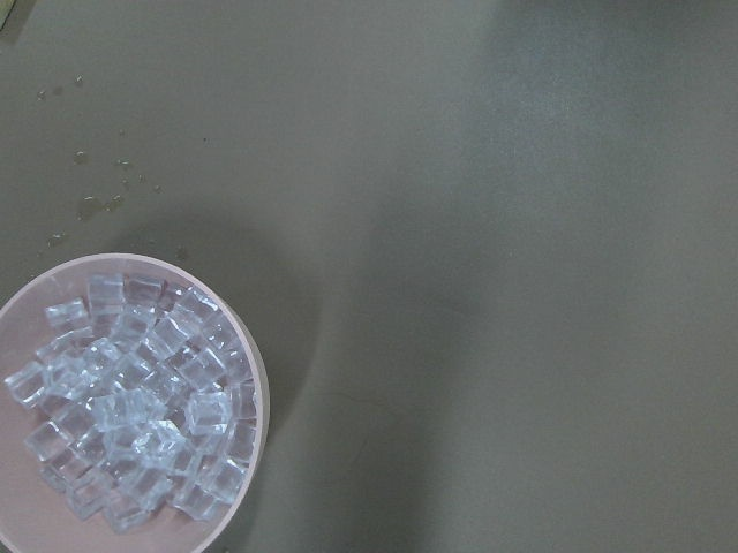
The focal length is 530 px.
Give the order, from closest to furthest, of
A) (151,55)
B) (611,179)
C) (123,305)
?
(123,305) → (611,179) → (151,55)

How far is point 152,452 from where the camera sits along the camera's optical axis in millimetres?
352

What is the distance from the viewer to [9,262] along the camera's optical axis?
1.483 ft

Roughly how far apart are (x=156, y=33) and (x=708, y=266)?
1.559 ft

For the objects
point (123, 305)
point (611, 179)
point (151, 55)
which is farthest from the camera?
point (151, 55)

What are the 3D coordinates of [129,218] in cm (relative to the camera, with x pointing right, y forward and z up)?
(-19.9, 44.1, 4.7)

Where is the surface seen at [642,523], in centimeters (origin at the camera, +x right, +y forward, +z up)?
(18.5, 36.1, -16.9)

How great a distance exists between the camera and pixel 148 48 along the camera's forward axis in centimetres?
45.7

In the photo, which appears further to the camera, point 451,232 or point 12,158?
point 12,158

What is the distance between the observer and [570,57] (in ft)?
1.332

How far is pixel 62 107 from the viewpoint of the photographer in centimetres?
46.2

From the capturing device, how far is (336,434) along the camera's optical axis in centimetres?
39.7

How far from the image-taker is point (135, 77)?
0.456 meters

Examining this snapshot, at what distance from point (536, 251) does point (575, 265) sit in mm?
29

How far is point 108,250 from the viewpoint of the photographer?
440 mm

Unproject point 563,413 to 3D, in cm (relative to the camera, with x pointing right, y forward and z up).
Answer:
(13.6, 37.7, -9.8)

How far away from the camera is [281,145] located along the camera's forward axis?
430mm

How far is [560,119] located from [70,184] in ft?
1.322

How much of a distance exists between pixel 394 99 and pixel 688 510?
14.25 inches

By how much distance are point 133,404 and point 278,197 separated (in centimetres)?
18.5

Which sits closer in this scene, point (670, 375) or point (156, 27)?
point (670, 375)

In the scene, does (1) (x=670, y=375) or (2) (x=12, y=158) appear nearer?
(1) (x=670, y=375)

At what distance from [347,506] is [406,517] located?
0.043m
